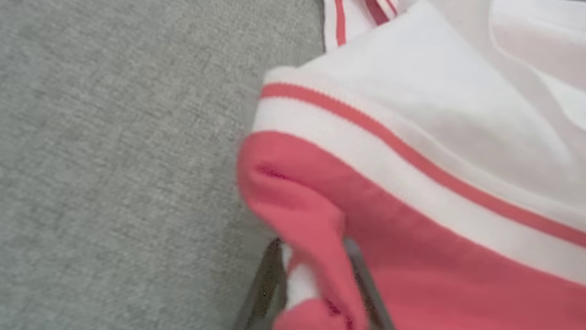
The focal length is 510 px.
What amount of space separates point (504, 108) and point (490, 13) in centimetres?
3.7

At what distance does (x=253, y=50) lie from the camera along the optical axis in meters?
0.150

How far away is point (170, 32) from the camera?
0.141m

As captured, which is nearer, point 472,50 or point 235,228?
point 235,228

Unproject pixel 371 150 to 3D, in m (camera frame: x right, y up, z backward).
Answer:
(0.016, 0.003, -0.105)

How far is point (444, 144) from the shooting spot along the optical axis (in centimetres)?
11.4

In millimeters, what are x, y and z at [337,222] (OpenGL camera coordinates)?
(9, -11, -97)

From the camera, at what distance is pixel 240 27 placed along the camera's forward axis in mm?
154

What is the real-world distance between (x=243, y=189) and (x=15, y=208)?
0.141ft

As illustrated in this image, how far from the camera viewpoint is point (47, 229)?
9.7cm

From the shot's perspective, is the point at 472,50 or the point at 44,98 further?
the point at 472,50

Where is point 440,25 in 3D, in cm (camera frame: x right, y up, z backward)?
(4.0, 3.7, -13.9)

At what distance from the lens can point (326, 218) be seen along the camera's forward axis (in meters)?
0.094

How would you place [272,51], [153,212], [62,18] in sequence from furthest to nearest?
[272,51], [62,18], [153,212]

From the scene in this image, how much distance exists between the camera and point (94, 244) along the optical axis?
0.322ft

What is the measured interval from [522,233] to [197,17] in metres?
0.104

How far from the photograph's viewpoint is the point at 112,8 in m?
0.138

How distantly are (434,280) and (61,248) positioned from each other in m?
0.076

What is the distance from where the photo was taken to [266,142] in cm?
10.0

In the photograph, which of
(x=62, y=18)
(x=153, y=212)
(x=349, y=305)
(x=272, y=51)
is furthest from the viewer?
(x=272, y=51)

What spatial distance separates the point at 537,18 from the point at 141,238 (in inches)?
4.81

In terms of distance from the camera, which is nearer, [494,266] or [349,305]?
[349,305]
